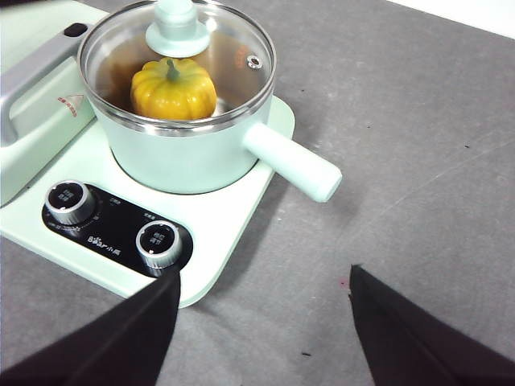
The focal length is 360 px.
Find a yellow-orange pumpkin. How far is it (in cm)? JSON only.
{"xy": [173, 89], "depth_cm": 33.1}
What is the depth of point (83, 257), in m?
0.289
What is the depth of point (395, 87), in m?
0.523
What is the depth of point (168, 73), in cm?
33.9
